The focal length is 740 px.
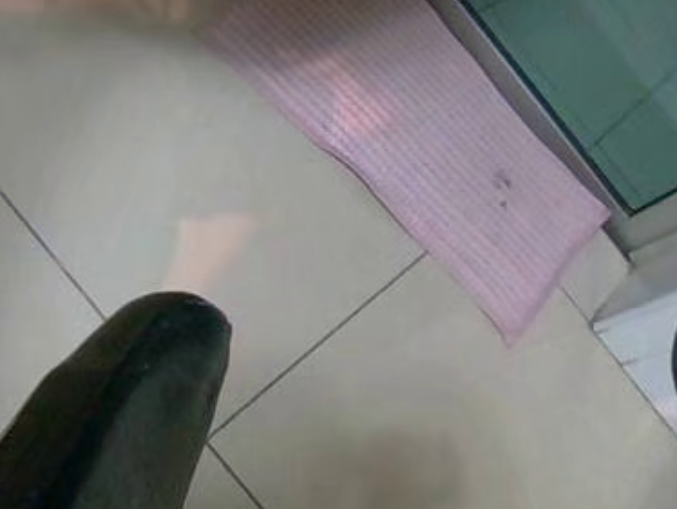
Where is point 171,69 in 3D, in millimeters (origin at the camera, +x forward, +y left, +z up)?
(851, 189, 210)

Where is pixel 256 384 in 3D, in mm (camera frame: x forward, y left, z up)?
(788, 87, -140)

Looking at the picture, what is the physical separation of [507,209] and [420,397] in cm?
29.1

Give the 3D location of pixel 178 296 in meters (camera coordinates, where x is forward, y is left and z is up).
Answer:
(0.097, 0.021, -0.005)

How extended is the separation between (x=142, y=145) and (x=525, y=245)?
0.502 meters

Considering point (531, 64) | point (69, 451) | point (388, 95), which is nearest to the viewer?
point (69, 451)

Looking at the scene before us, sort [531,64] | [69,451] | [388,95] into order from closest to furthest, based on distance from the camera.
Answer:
[69,451]
[388,95]
[531,64]

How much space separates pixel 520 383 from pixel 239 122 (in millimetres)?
470

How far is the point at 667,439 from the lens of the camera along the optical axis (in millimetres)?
968

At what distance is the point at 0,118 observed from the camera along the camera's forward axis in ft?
2.503

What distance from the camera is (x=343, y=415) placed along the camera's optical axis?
814 millimetres

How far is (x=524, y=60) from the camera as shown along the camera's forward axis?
3.666ft

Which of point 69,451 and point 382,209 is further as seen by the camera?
point 382,209

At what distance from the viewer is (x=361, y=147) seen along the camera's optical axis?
0.915 meters

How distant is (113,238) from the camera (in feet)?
2.530

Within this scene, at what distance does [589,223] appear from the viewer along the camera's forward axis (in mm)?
1017

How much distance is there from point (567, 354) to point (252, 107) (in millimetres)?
511

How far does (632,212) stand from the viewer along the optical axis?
1007 mm

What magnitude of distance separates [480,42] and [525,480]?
1.944ft

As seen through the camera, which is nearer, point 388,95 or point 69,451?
point 69,451

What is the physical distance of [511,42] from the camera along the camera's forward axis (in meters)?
1.108

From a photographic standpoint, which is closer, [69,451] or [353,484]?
[69,451]

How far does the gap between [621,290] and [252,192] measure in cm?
52.3
